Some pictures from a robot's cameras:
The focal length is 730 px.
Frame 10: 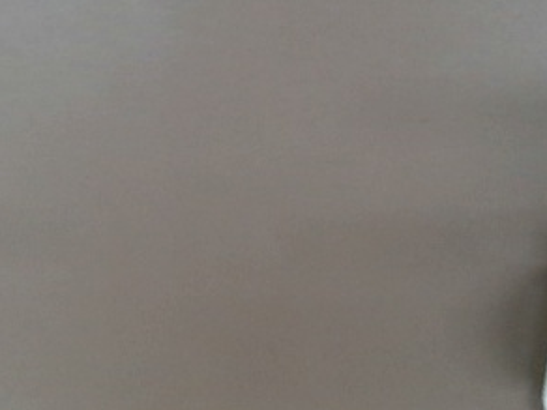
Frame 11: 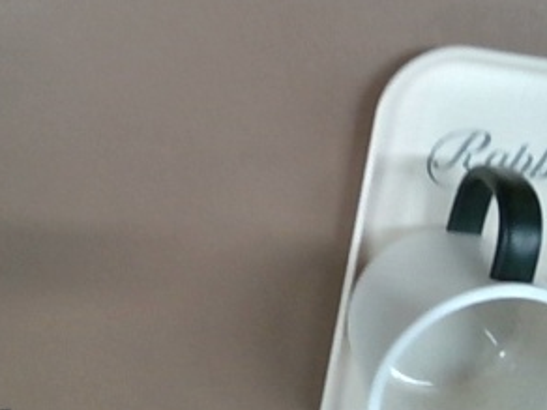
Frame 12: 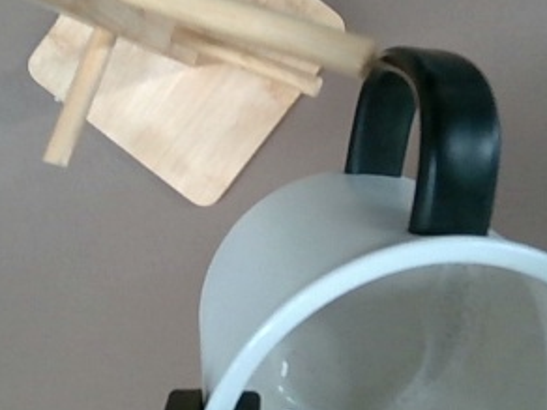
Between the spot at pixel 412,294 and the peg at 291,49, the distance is 8.1cm.
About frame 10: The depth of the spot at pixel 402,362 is 54.0cm.
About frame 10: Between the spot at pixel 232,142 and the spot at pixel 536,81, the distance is 21.0cm.
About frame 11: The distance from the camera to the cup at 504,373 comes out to 34.2cm.
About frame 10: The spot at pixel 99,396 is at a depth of 54.9cm.
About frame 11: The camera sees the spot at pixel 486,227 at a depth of 32.4cm.
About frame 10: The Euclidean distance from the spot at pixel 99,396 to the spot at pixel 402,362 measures 22.7cm.
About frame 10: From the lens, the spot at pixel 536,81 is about 49.0cm away.
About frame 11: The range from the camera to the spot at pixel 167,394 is 35.5cm.
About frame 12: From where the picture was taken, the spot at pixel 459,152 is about 13.3cm away.
